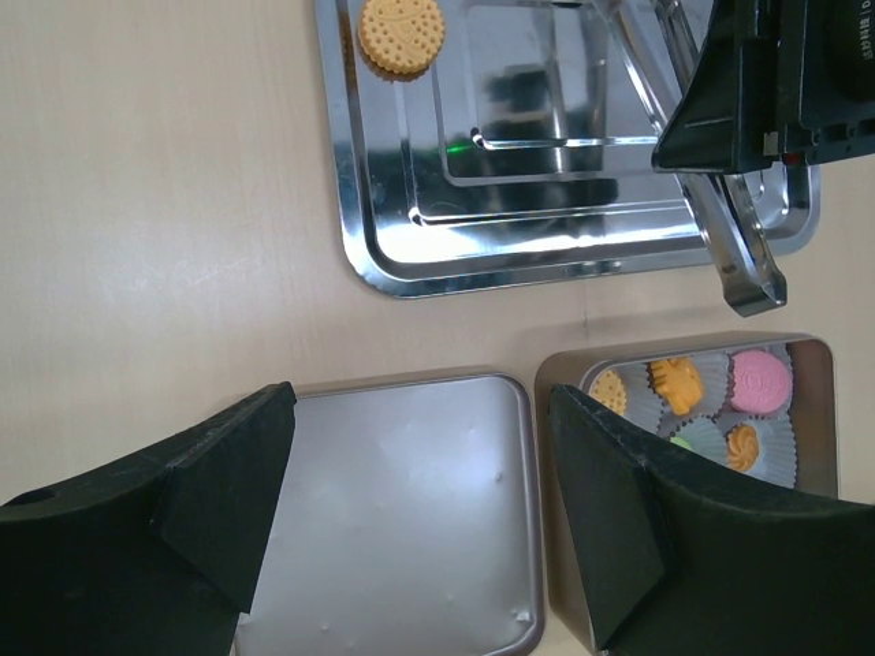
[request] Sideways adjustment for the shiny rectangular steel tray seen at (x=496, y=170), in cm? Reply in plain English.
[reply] The TCP must translate sideways to align with the shiny rectangular steel tray seen at (x=496, y=170), by 4.1 centimetres right.
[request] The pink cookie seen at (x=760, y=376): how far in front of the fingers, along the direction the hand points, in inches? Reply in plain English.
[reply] The remaining forward travel before the fingers are even with the pink cookie seen at (x=760, y=376) is 4.8 inches.
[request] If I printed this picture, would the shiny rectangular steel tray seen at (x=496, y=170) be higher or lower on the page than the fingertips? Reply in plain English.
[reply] In the picture, the shiny rectangular steel tray seen at (x=496, y=170) appears higher than the fingertips.
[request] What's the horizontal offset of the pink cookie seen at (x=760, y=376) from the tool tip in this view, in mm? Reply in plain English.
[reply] Seen from the wrist camera, the pink cookie seen at (x=760, y=376) is offset from the fingertips by 222 millimetres right.
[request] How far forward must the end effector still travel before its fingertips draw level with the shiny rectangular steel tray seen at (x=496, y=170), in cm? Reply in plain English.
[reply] For the fingertips to be even with the shiny rectangular steel tray seen at (x=496, y=170), the arm must advance 20.0 centimetres.
